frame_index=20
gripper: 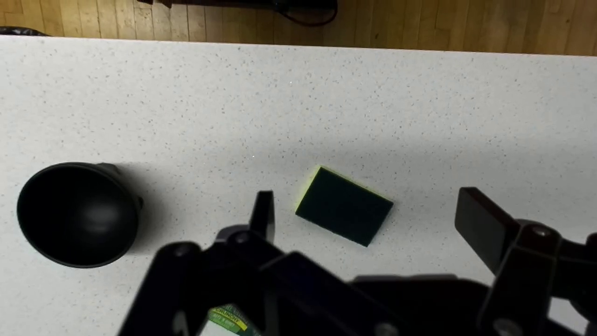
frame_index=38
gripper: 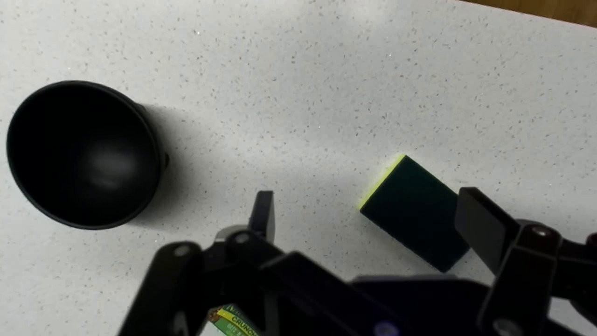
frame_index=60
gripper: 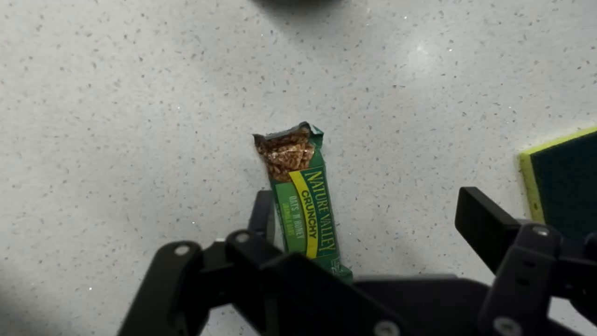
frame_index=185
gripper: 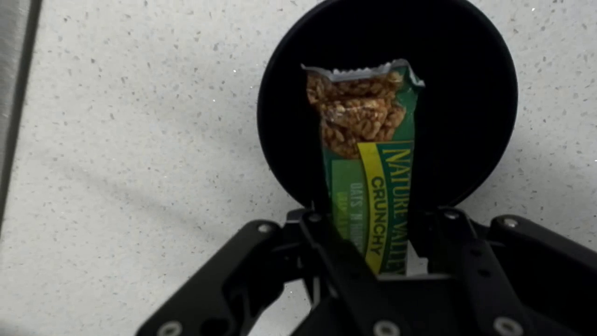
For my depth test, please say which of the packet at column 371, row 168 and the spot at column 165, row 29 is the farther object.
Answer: The spot at column 165, row 29
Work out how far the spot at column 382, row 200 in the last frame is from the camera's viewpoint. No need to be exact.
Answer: ~14 cm
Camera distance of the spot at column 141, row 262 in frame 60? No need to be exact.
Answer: ~27 cm
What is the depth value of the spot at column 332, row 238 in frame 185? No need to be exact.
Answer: ~11 cm
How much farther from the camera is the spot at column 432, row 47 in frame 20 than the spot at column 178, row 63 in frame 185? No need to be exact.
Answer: 106 cm
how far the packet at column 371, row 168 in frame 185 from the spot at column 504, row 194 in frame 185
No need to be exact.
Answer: ~16 cm
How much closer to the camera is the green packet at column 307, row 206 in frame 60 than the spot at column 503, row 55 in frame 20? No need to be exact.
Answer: 18 cm
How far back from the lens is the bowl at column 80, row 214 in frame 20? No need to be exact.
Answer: ~42 cm
